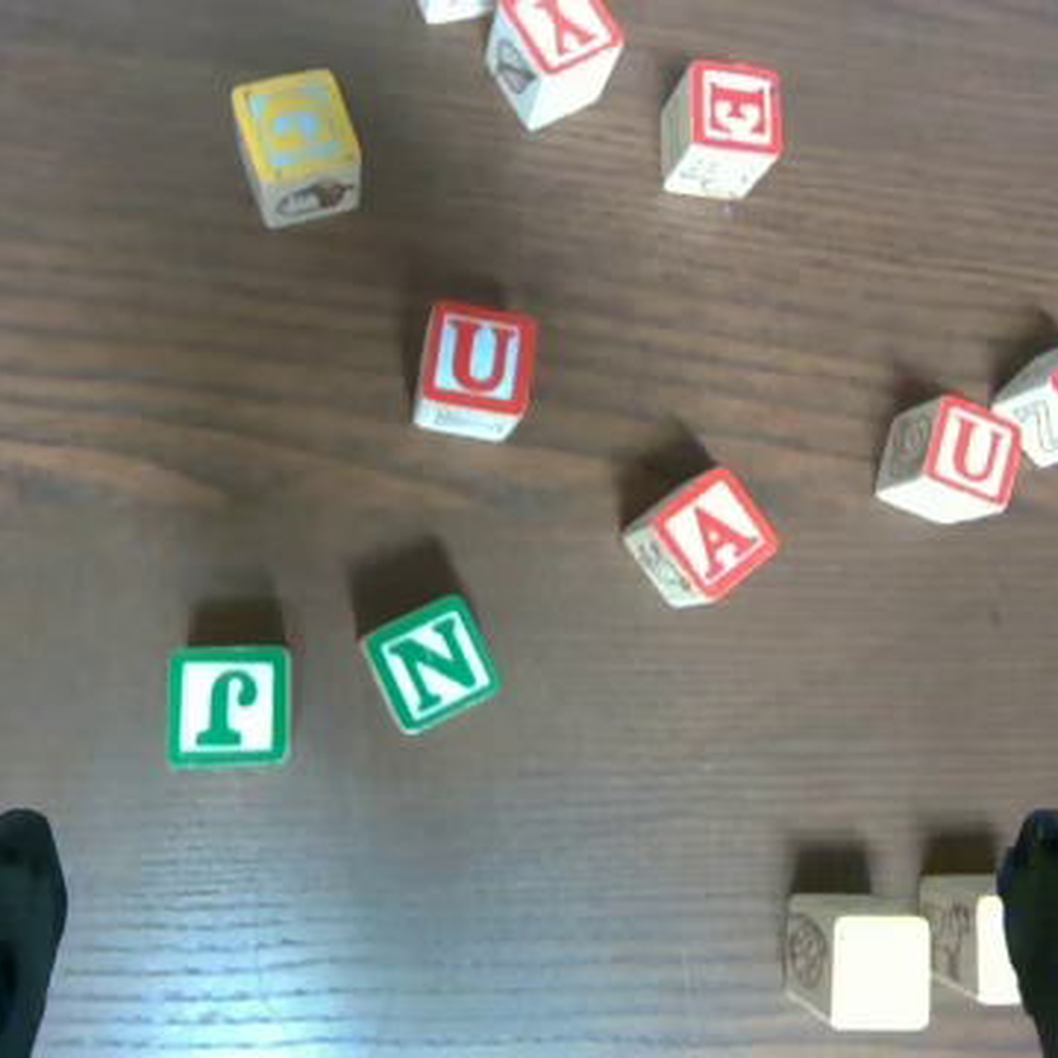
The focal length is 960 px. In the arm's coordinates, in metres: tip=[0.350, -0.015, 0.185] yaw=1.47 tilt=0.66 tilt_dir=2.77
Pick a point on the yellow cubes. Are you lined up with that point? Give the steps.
Yellow cubes: at (865, 965)
Spot straight below the gripper: (380, 756)
Error right in the picture ≈ 0.136 m
Error up in the picture ≈ -0.056 m
Picture right, in the arm's axes = (cos(yaw), sin(yaw)) = (cos(1.47), sin(1.47)) = (0.101, 0.995)
Picture up, in the arm's axes = (-sin(yaw), cos(yaw)) = (-0.995, 0.101)
Move = error right × picture right + error up × picture up = 0.136 × (0.101, 0.995) + (-0.056) × (-0.995, 0.101) = (0.069, 0.130) m
Goal = tip + move = (0.350, -0.015) + (0.069, 0.130) = (0.419, 0.115) m
Length of the move = √(0.069² + 0.130²) = 0.147 m
Lined up (within 0.02 m)? 0.147 ≥ 0.02, so no
